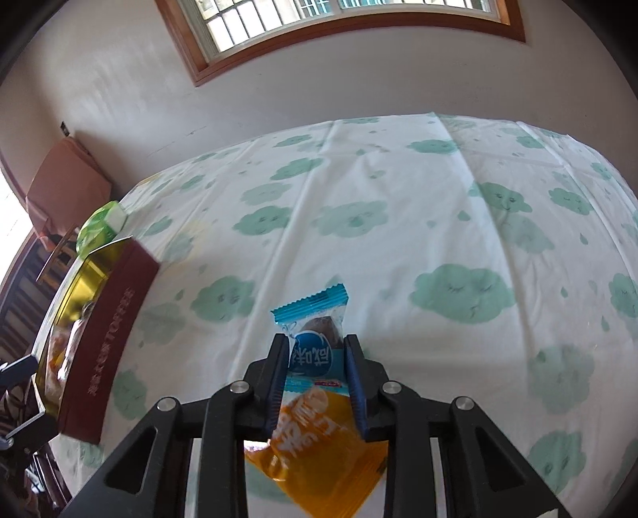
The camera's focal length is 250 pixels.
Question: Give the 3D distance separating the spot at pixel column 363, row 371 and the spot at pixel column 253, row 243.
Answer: 166 mm

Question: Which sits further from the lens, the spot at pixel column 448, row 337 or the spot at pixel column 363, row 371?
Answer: The spot at pixel column 448, row 337

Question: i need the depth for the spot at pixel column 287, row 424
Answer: 90 mm

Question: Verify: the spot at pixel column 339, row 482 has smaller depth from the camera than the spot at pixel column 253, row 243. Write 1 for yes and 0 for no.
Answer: 1

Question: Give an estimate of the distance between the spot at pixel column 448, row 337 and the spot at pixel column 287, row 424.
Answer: 98 mm

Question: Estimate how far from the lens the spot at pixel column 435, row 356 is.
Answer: 118 mm

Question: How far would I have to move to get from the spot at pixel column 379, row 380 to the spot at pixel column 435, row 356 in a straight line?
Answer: 55 mm

